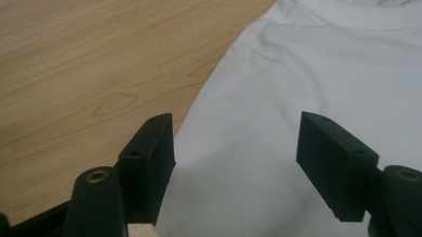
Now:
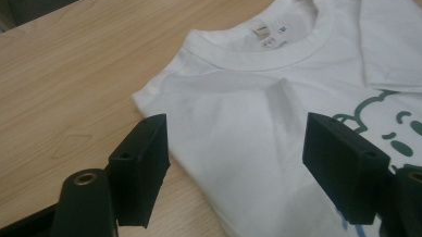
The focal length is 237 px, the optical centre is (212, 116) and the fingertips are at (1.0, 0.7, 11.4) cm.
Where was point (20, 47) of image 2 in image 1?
out of view
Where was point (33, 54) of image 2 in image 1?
[81, 2]
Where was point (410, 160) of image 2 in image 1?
out of view
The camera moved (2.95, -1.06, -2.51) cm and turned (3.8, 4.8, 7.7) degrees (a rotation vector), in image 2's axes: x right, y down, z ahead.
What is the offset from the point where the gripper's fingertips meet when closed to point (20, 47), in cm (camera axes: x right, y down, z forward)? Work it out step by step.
Same point in image 1: out of view, so can't triangulate
Depth: about 24.5 cm
Right of the camera: about -20.1 cm
Down from the camera: about -7.3 cm
Offset = (right, down, depth) - fingertips = (-20.1, -7.3, 24.5) - (1.0, 0.7, 11.4) = (-21.1, -8.0, 13.1) cm
If I closed now, would that point be between the fingertips? no
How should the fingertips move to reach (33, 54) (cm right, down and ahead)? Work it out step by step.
Same point in image 1: (81, 2)
Lens distortion: small
Without the rotation = (81, 2) rotated by (-3.8, -4.8, -7.7) degrees = (44, 35)
Shift in y = 35 - 54 = -19 px
Pixels from centre = 35 - 116 = -81 px
Depth = (focal length * move down - pixels from centre * move ahead) / shift = (237 * (-1.06) - (-81) * (-2.51)) / (-19) = (-251.22 - 203.31) / (-19) = -454.53 / (-19) = 23.9 cm
Right of the camera: about -18.3 cm
Down from the camera: about -6.3 cm
Offset = (right, down, depth) - fingertips = (-18.3, -6.3, 23.9) - (1.0, 0.7, 11.4) = (-19.3, -7.0, 12.5) cm
If I closed now, would that point be between the fingertips? no
